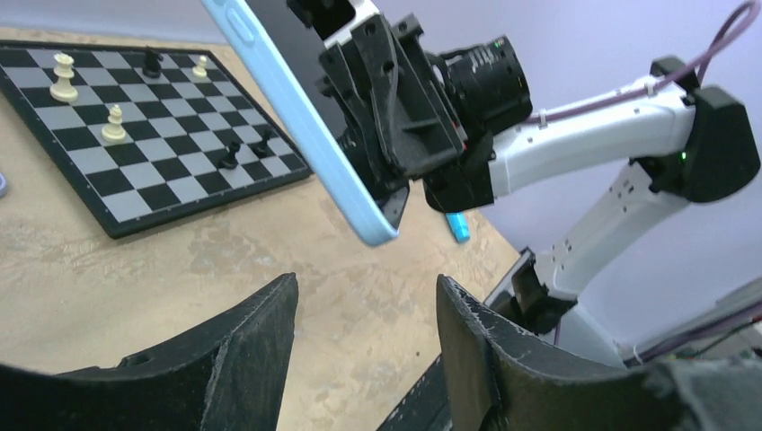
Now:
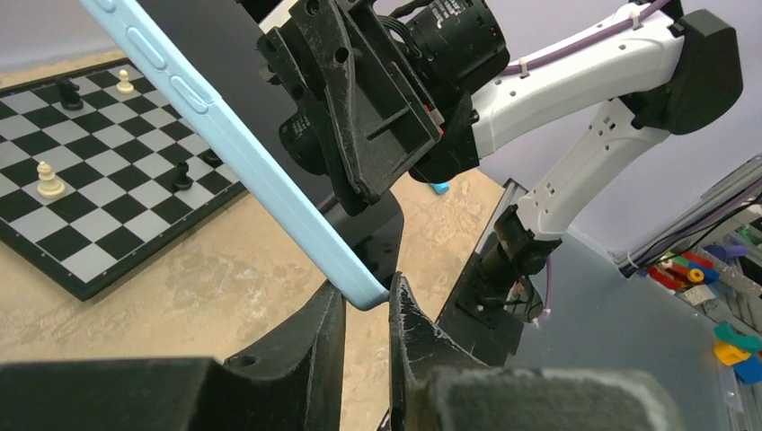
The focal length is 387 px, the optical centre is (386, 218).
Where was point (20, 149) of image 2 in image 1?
[96, 95]
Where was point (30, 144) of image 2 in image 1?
[106, 93]
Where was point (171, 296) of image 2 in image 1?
[190, 260]
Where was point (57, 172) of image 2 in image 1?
[122, 122]
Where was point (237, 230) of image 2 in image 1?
[266, 219]
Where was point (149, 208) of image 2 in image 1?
[193, 175]
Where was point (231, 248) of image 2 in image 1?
[257, 233]
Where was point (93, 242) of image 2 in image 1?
[136, 189]
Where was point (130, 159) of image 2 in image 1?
[188, 130]
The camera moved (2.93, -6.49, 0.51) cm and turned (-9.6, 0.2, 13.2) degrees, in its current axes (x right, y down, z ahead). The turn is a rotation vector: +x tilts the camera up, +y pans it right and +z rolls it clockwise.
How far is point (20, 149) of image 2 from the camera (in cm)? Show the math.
Same point in image 1: (96, 95)
Lens distortion: small
Without the rotation = (96, 95) rotated by (9.6, -0.2, -13.2) degrees = (48, 95)
Disparity in y = 95 − 149 = -54 px
Pixels from centre = 95 − 218 = -123 px
Depth = (focal length × move down − pixels from centre × move ahead) ÷ disparity = (387 × (-6.49) − (-123) × 0.51) ÷ (-54) = (-2511.63 − (-62.73)) ÷ (-54) = -2448.9 ÷ (-54) = 45.4 cm
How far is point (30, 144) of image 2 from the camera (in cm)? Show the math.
Same point in image 1: (106, 93)
Lens distortion: small
Without the rotation = (106, 93) rotated by (9.6, -0.2, -13.2) degrees = (58, 91)
Disparity in y = 91 − 144 = -53 px
Pixels from centre = 91 − 218 = -127 px
Depth = (focal length × move down − pixels from centre × move ahead) ÷ disparity = (387 × (-6.49) − (-127) × 0.51) ÷ (-53) = (-2511.63 − (-64.77)) ÷ (-53) = -2446.86 ÷ (-53) = 46.2 cm
